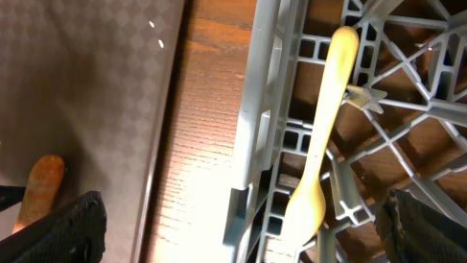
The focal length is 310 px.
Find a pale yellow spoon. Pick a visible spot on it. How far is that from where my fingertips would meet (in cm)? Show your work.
Where the fingertips would meet: at (237, 217), depth ≈ 9.5 cm
Pale yellow spoon: at (305, 210), depth ≈ 21.0 cm
Forward = object depth - fingertip depth = 21.0 - 9.5 = 11.5 cm
Right of the fingertips ≈ 4.6 cm
Down from the fingertips ≈ 3.8 cm
Distance = √(forward² + right² + down²) = √(11.5² + 4.6² + 3.8²) = 13.0 cm
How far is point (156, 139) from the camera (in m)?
0.269
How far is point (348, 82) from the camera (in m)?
0.216
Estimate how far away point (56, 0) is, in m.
0.285
